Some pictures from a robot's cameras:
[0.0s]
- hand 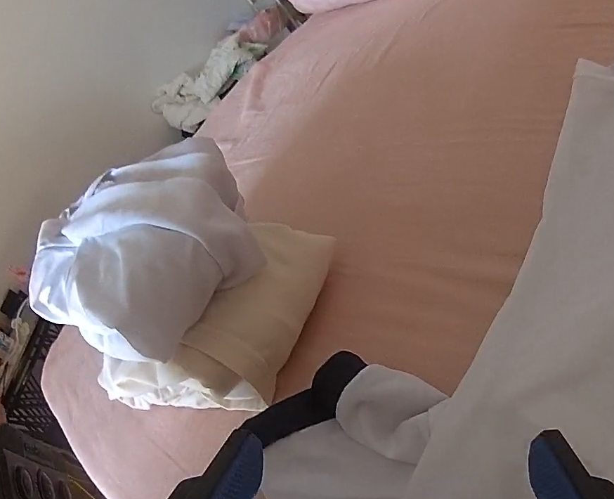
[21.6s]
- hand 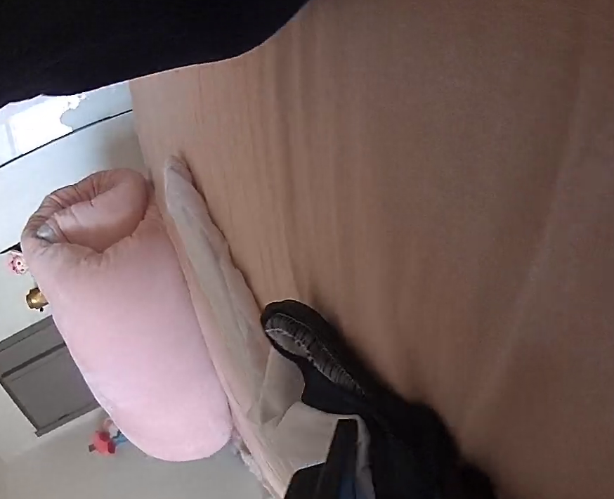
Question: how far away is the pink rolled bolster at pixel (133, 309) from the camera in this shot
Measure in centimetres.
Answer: 92.8 cm

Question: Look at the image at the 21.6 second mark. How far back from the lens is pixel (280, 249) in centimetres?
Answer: 18.0 cm

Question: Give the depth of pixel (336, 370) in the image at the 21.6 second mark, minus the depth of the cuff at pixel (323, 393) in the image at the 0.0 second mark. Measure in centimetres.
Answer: -5.7 cm

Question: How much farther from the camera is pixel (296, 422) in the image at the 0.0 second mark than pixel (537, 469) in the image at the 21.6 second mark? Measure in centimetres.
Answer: 12.0 cm

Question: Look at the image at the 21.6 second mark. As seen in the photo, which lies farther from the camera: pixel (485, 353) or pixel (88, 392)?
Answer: pixel (88, 392)

